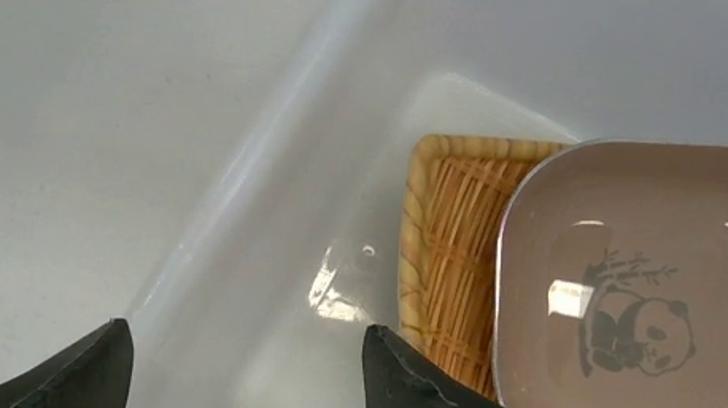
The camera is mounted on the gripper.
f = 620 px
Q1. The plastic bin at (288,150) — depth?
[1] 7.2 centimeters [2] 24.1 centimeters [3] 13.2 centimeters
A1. [2]

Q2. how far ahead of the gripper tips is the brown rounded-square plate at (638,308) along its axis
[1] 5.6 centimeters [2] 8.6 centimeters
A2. [2]

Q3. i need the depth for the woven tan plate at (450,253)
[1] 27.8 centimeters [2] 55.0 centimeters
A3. [1]

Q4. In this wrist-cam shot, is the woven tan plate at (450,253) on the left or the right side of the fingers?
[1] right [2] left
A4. [1]

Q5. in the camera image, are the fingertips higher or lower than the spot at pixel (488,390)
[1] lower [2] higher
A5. [2]

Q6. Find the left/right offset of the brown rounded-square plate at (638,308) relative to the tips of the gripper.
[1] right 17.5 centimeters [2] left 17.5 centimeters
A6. [1]

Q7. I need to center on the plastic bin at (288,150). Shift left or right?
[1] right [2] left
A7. [1]

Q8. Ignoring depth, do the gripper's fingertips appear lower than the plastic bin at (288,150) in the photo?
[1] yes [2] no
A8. [1]

